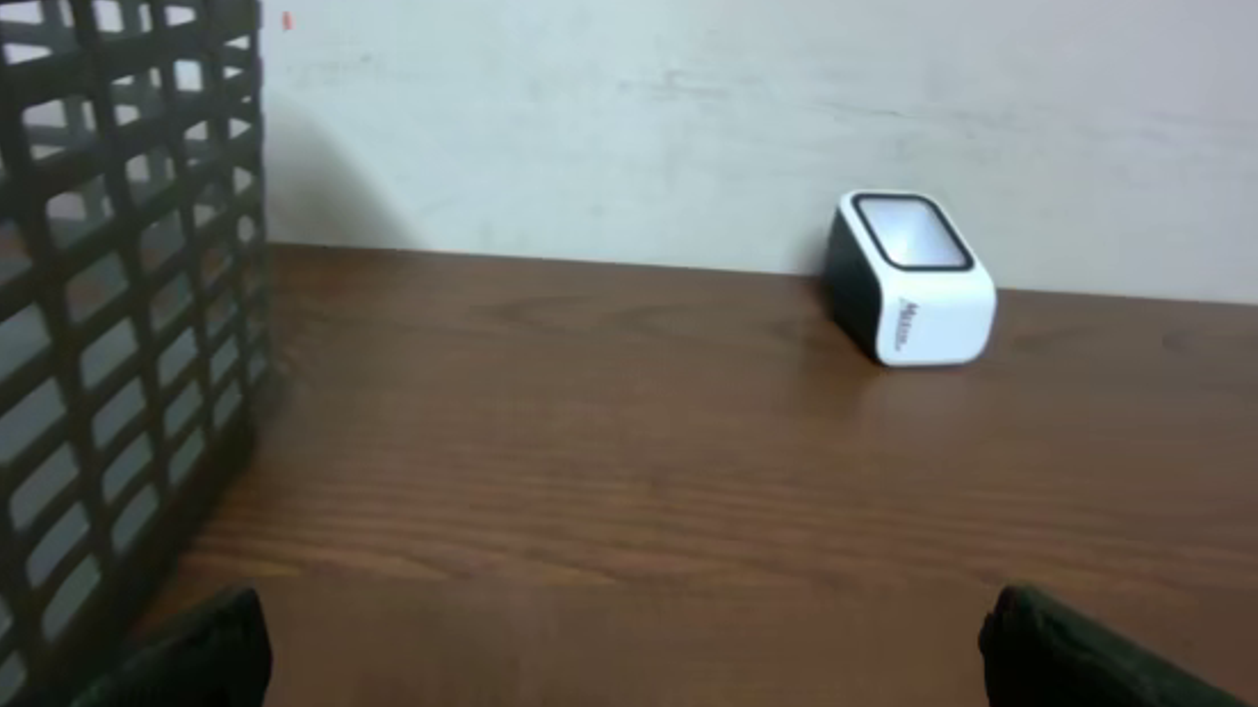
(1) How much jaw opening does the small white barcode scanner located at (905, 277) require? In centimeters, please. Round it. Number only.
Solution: 12
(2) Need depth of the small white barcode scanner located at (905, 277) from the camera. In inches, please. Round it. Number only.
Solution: 19
